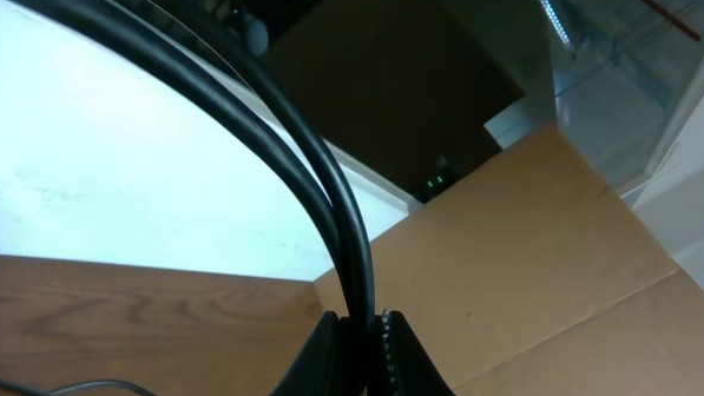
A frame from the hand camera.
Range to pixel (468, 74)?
Roughly 40.1 in.
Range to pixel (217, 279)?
Roughly 32.3 in.
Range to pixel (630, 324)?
Roughly 28.6 in.
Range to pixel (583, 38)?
Roughly 120.5 in.
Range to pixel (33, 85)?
Roughly 14.4 in.
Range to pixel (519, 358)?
Roughly 32.1 in.
